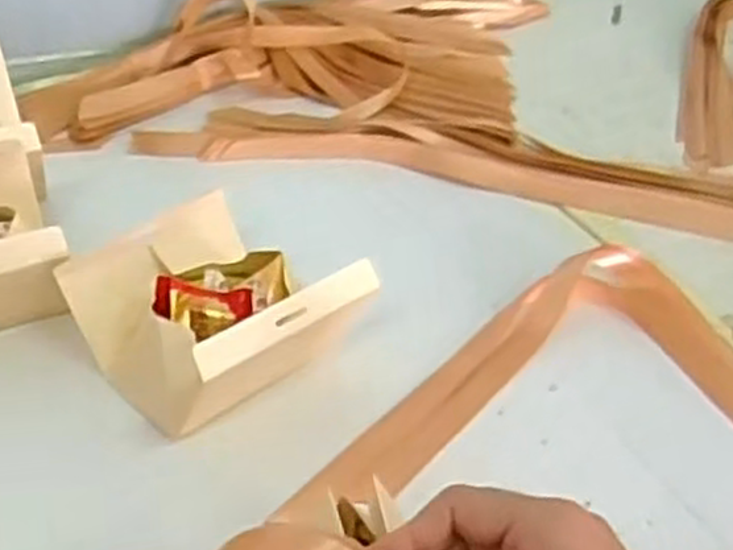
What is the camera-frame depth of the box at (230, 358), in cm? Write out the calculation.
Edges: (129, 404), (368, 259)
Physical span across the line of sight ≈ 16.9 cm
Span in the image = sqrt((368 - 129)^2 + (404 - 259)^2) = 280 px
Focal length ≈ 970 px
Distance from the camera = focal length * physical span / span in the image = 970 * 16.9 / 280 = 58.5 cm
